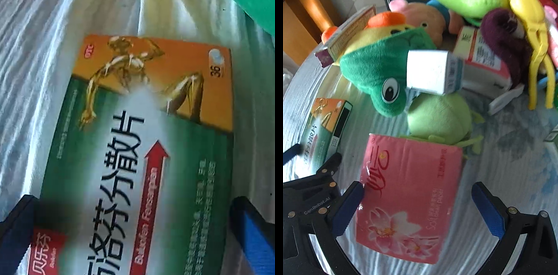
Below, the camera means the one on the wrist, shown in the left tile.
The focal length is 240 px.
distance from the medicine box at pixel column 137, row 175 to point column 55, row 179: 4 cm
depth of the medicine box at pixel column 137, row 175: 11 cm
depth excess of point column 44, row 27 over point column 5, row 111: 3 cm
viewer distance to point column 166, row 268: 10 cm
